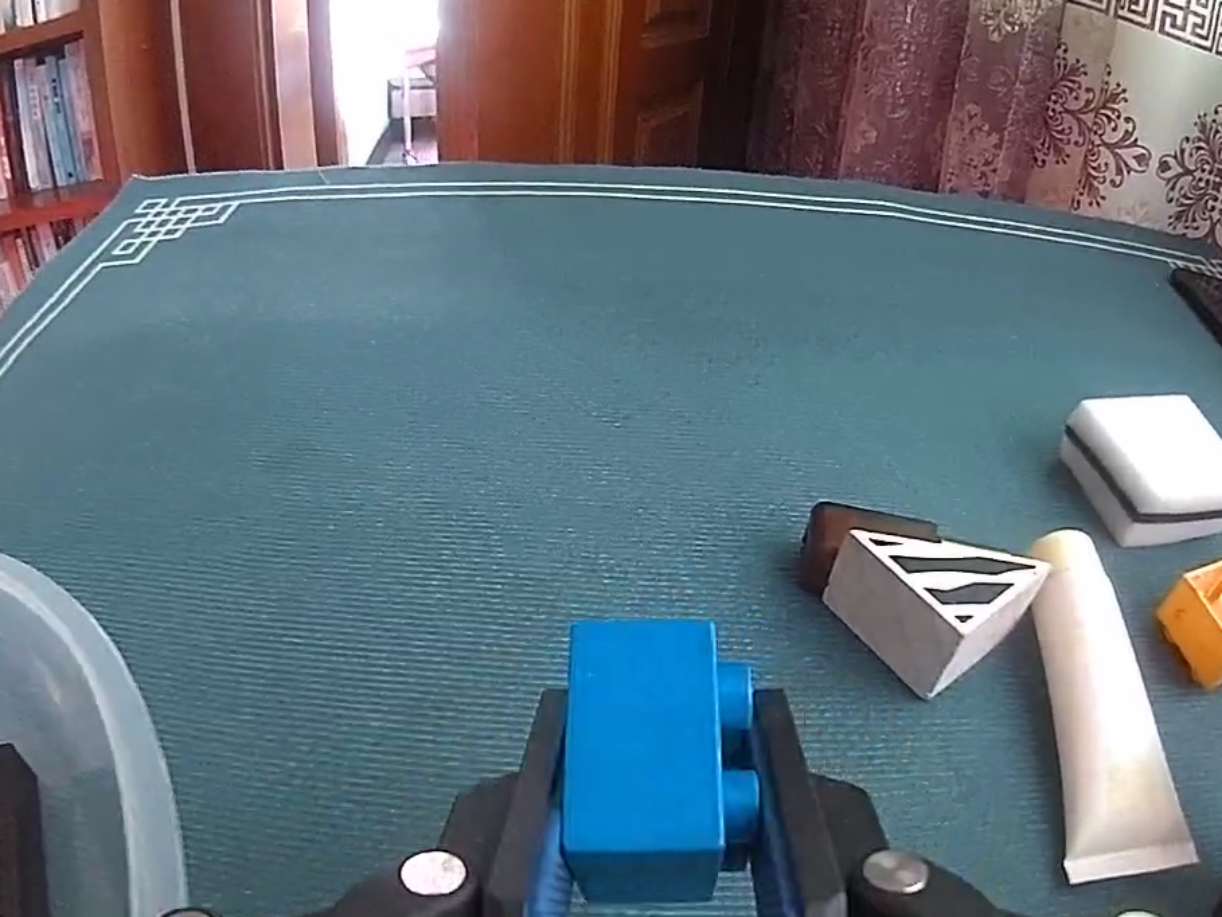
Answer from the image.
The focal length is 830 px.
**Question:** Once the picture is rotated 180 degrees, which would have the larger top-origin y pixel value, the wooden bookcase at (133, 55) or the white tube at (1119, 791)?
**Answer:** the wooden bookcase

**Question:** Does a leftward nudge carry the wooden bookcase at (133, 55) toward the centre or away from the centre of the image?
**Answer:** away from the centre

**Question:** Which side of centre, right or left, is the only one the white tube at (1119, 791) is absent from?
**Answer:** left

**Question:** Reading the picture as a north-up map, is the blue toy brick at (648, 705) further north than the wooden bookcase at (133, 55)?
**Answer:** no

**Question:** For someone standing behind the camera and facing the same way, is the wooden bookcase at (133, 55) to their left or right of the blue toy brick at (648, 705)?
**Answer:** left

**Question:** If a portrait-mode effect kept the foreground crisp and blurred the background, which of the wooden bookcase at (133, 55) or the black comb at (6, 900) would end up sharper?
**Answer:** the black comb

